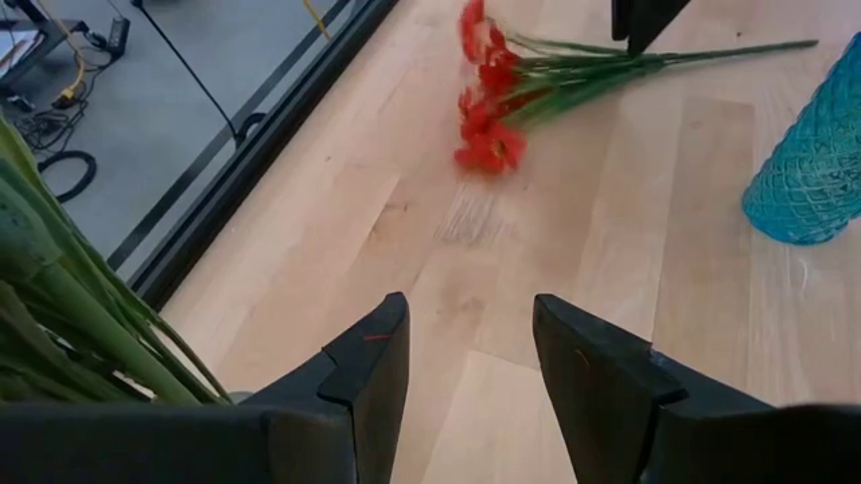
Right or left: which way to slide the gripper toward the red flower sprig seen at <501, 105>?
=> right
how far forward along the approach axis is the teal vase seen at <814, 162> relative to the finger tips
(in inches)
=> 5in
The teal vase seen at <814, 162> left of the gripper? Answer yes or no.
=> no
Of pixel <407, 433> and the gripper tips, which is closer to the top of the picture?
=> the gripper tips
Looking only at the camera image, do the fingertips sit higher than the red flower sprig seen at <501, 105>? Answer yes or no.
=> no
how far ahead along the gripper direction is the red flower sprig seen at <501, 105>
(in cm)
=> 28cm
